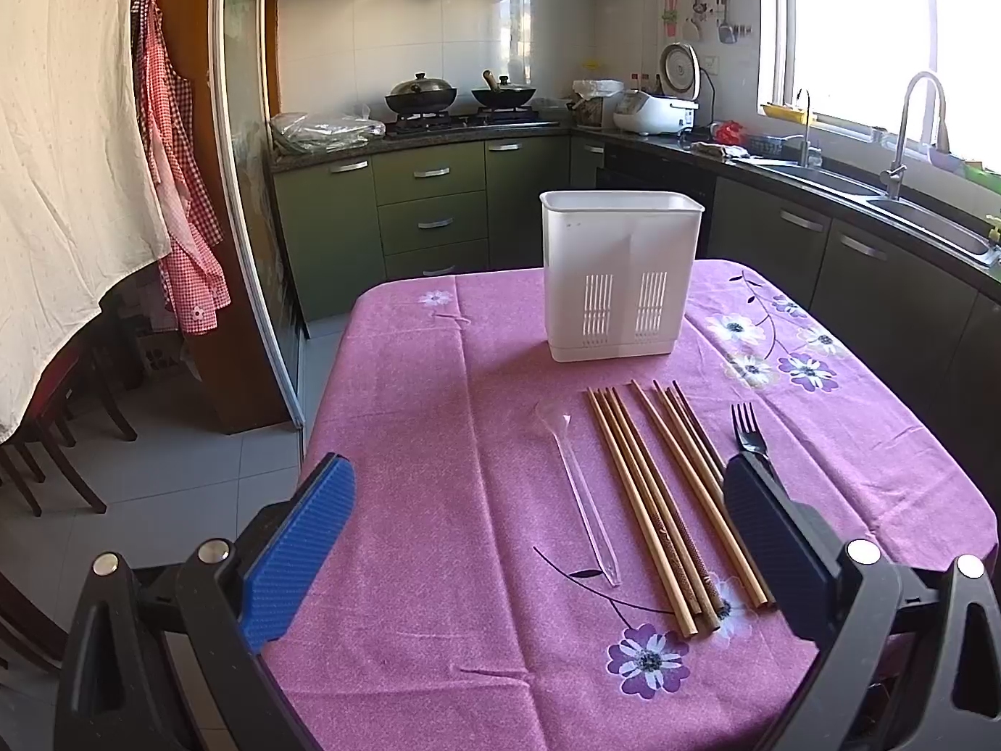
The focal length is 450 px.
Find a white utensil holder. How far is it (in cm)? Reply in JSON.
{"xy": [616, 250], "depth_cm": 38.0}
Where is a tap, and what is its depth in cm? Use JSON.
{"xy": [894, 178], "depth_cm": 93.4}
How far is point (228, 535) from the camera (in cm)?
94.0
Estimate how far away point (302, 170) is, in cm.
145.0
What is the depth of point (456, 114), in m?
2.020
